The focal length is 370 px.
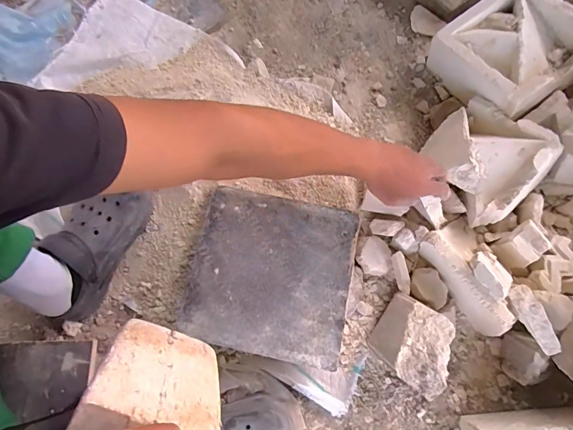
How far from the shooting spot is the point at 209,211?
603mm

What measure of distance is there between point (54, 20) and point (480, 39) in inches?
32.96

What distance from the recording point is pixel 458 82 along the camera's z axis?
68.9 cm

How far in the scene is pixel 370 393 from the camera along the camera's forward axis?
1.933 feet

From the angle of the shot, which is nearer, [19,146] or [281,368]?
[19,146]

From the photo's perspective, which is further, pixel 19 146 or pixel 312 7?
pixel 312 7

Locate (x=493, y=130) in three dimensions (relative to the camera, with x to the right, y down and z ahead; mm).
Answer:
(351, -143, 629)

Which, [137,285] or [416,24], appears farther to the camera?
[416,24]

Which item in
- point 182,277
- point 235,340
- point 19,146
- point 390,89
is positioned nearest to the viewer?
point 19,146

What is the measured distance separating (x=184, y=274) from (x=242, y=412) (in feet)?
0.74

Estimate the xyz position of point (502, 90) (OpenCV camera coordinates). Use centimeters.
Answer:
(35.3, -20.3, 60.6)

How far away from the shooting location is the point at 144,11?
2.556 feet

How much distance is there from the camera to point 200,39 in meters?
0.78

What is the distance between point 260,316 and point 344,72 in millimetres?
498

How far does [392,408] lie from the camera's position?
0.58m

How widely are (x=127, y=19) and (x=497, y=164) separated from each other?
76.3cm

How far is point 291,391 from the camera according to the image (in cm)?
58.3

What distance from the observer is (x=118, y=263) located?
63.9 cm

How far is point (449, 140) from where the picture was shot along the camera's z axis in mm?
615

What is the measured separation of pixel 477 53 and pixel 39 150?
68.0cm

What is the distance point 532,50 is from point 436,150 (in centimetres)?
23.8

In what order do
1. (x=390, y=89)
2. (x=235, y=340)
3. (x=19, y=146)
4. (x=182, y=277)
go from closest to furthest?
(x=19, y=146)
(x=235, y=340)
(x=182, y=277)
(x=390, y=89)

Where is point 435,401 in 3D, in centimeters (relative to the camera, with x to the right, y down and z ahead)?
(23.6, 29.4, 58.6)
